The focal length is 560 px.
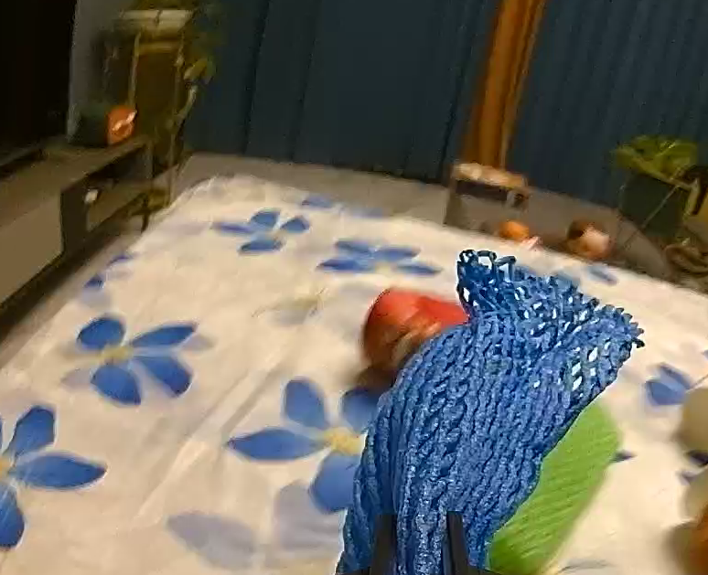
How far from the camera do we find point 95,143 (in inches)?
70.31

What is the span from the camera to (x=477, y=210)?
1.591m

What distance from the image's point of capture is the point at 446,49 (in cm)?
297.3

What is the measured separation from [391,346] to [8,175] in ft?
5.540

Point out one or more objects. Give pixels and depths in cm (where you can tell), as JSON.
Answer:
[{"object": "flowered cloth", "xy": [80, 453], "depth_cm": 25.8}, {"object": "blue foam net sleeve", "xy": [482, 408]}, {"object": "green net", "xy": [564, 490]}]

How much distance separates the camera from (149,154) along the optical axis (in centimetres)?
199.8

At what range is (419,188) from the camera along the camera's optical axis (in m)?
3.159

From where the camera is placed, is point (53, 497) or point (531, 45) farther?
point (531, 45)

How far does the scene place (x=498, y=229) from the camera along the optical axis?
1244mm

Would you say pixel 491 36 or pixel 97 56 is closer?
pixel 97 56

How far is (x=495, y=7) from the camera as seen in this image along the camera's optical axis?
2832mm

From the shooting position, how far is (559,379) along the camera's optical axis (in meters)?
0.151

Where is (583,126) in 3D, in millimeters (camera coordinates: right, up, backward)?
(1324, 1015, -3064)

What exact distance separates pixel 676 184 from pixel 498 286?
128.0 cm

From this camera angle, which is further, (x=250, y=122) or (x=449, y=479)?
(x=250, y=122)

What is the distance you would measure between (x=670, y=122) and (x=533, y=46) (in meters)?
0.962

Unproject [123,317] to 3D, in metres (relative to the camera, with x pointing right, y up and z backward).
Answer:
(-0.167, -0.016, -0.381)

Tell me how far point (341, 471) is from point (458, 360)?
0.477 ft
